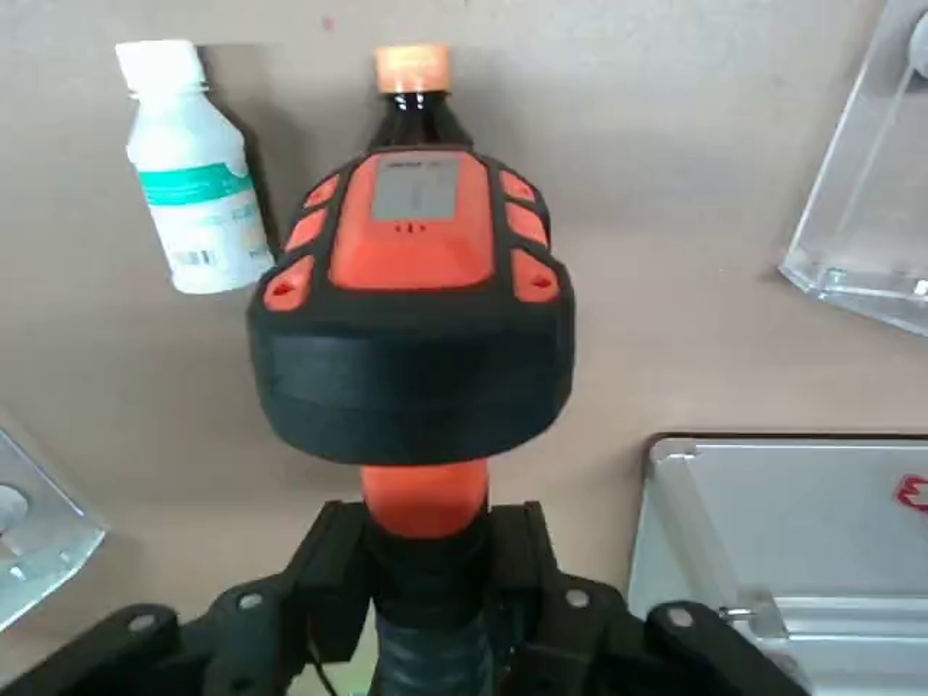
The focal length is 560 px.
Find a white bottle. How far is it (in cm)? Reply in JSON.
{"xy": [184, 148], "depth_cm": 22.1}
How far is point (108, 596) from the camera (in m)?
0.427
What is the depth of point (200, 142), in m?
0.222
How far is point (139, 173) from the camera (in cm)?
23.0
